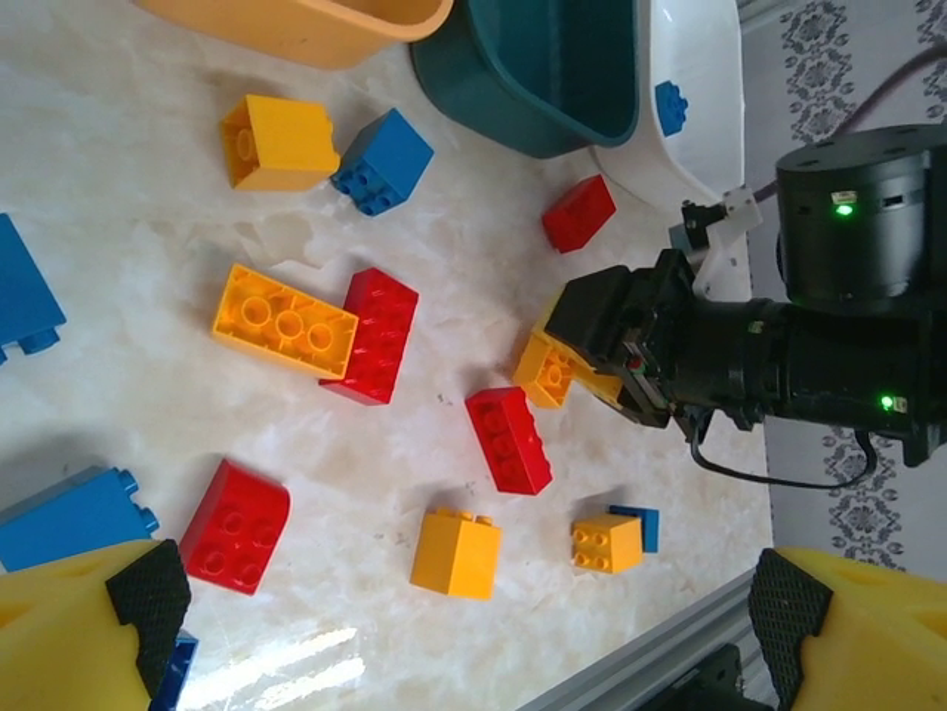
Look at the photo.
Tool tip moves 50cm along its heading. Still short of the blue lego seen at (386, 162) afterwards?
Nope.
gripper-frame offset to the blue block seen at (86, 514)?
Move the gripper 12.7cm to the left, 5.8cm down and 7.9cm forward.
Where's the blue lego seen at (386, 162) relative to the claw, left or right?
Going by the photo, left.
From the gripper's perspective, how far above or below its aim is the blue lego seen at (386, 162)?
A correction of 3.3cm up.
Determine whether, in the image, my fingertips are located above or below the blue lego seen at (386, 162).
In the image, the fingertips are below the blue lego seen at (386, 162).
